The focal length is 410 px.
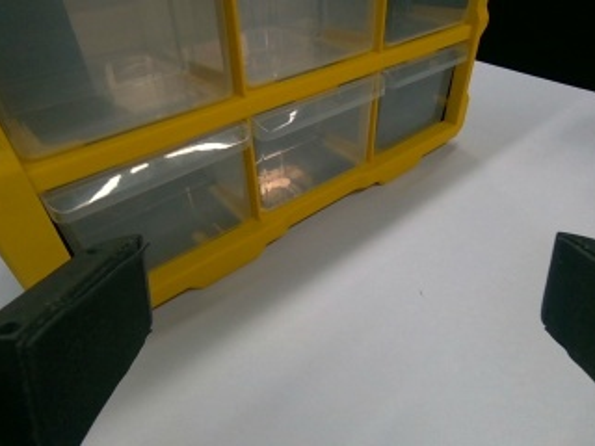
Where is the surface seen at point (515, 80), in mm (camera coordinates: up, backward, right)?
(203, -567, 311)

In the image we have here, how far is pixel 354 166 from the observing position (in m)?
0.35

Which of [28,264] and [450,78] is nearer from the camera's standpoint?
[28,264]

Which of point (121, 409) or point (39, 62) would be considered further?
point (121, 409)

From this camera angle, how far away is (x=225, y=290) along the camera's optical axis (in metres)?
0.28

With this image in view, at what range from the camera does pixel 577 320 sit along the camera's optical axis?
80 millimetres

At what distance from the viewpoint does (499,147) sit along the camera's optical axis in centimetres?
42.3

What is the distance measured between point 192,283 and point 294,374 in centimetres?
9.2

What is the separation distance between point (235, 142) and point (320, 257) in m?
0.11

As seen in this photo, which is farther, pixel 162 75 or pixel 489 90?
pixel 489 90

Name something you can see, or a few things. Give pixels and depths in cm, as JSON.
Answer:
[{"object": "yellow drawer organizer", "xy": [216, 175], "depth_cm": 26.0}]

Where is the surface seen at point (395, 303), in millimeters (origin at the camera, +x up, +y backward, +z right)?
(-54, -268, 65)

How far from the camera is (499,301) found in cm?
26.6

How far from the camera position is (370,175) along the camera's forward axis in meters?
0.35

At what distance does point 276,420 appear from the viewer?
0.21 metres

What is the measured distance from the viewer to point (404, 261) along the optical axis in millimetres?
299

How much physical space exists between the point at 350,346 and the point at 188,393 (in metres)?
0.10

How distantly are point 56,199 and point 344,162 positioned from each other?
0.22 meters
